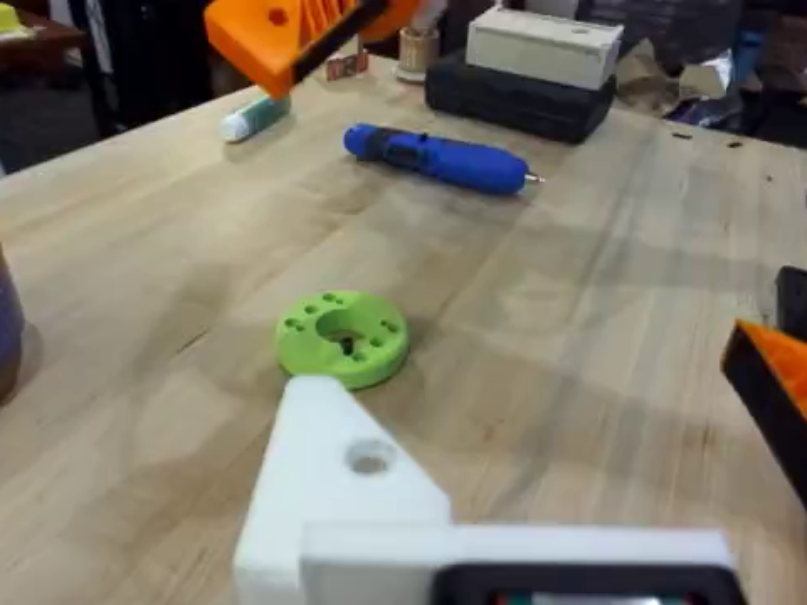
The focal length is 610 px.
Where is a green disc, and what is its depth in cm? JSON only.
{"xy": [340, 333], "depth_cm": 43.3}
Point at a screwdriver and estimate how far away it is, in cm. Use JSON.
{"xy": [486, 168], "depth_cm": 62.3}
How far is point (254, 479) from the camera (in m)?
0.332
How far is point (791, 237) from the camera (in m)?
0.635
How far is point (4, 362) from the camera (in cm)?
34.9
